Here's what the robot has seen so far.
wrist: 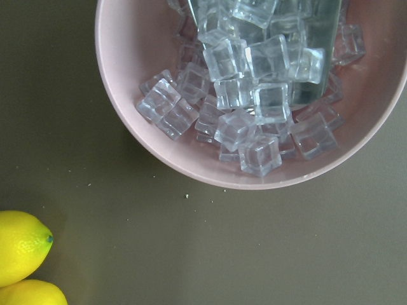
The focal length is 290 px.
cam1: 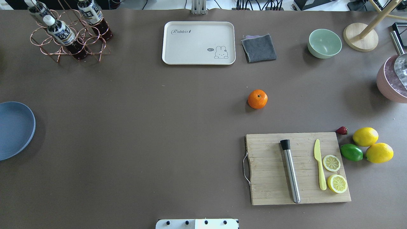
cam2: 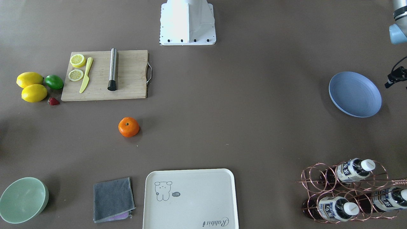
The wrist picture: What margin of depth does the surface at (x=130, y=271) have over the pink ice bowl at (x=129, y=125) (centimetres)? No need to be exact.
Looks like 11 cm.

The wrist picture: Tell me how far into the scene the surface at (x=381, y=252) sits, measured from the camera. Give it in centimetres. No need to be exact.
Close to 28 cm.

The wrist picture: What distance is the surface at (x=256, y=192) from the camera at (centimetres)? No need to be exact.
Looks like 29 cm.

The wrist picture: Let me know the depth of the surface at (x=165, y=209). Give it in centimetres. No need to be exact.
29 cm from the camera.

